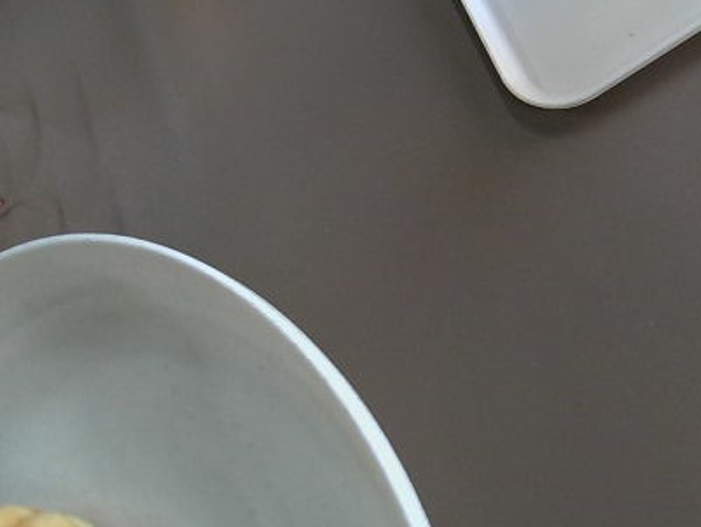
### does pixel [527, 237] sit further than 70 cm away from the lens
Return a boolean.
false

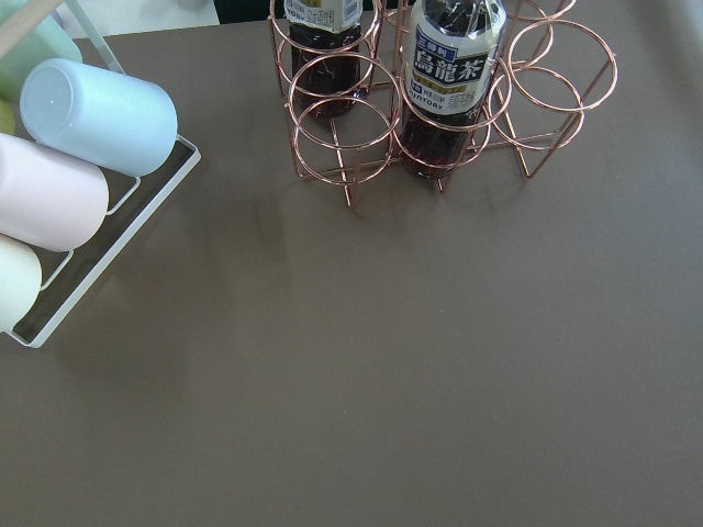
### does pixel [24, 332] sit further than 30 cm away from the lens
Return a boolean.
true

